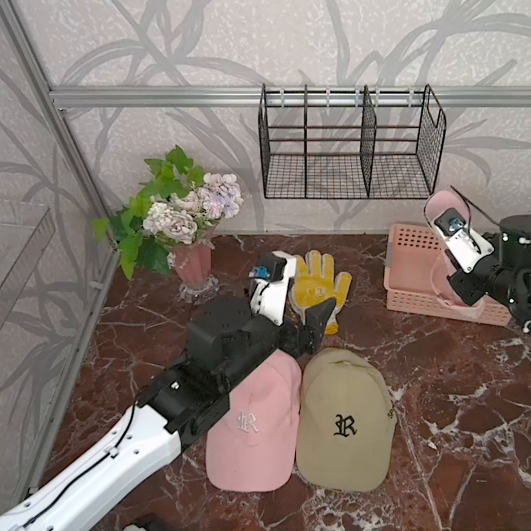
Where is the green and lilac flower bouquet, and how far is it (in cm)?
(178, 204), 86.6 cm
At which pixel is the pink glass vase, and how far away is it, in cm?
(198, 285), 107.1 cm
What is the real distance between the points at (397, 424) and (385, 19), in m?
0.759
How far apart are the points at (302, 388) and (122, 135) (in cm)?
67.4
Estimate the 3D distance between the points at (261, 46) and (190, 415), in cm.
70.7
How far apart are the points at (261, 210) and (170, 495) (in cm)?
68.3
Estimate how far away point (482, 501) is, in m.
0.825
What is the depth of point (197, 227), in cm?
85.4
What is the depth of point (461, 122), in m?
1.040
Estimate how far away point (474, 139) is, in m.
1.070
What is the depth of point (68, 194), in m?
1.069
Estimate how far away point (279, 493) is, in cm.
82.3
